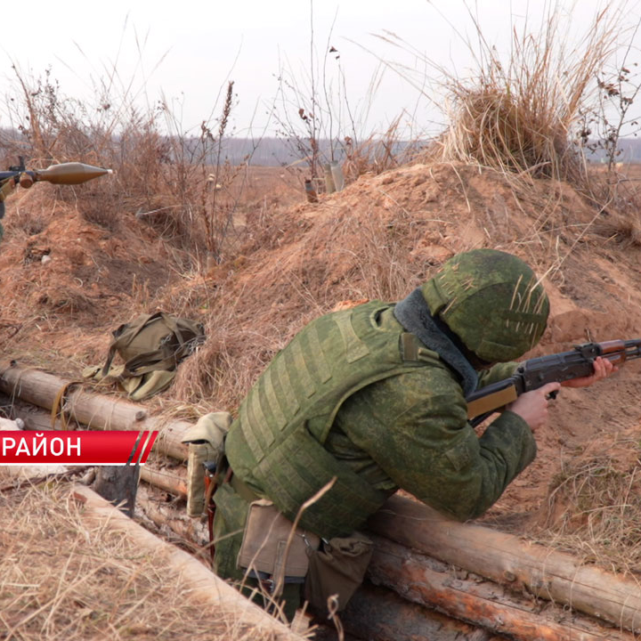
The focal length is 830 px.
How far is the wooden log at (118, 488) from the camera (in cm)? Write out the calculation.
Edge pixels: (130, 465), (130, 517)
True span ≈ 22.1 cm
Span in the image = 517 - 465 = 52 px
Depth = focal length × true span / span in the image = 830 × 22.1 / 52 = 352.8 cm
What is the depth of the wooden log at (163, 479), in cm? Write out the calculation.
Edge pixels: (140, 472), (186, 488)
True span ≈ 26.2 cm
Span in the image = √((186 - 140)² + (488 - 472)²) = 49 px
Depth = focal length × true span / span in the image = 830 × 26.2 / 49 = 443.8 cm
